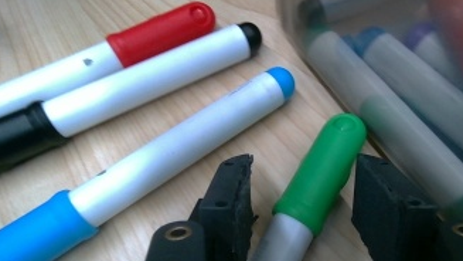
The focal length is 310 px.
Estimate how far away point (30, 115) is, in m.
0.11
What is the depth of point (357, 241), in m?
0.10
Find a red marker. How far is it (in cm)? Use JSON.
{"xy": [119, 44], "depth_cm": 12.3}
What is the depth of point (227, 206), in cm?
6.8
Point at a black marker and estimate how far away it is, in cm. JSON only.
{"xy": [147, 68], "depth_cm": 11.9}
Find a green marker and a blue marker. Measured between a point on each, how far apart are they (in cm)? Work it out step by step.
Green marker: at (310, 193), depth ≈ 10.1 cm
Blue marker: at (155, 172), depth ≈ 10.1 cm
Gap in the image plane ≈ 5.2 cm
Depth gap = 10.1 − 10.1 = 0.0 cm
Total distance = √(gap in the image plane² + depth gap²) = √(5.2² + 0.0²) = 5.2 cm
